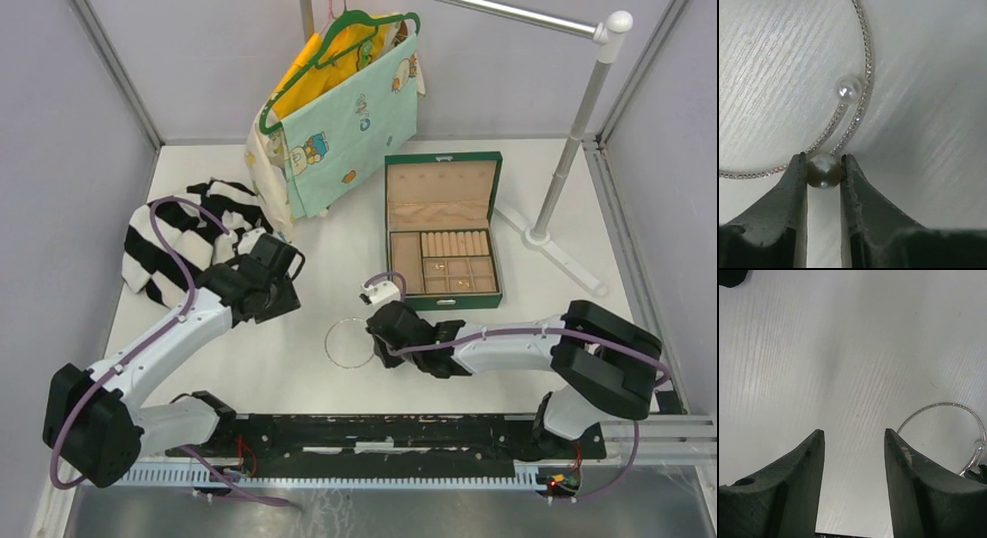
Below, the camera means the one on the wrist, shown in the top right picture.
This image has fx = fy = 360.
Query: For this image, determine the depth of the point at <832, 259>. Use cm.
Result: 16.3 cm.
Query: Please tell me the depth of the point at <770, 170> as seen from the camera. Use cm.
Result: 15.6 cm.
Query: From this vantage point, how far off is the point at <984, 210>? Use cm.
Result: 15.4 cm.
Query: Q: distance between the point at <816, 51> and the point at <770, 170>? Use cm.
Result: 5.5 cm.
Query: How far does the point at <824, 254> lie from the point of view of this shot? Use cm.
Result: 16.3 cm.
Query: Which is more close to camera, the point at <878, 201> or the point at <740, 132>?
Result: The point at <878, 201>.
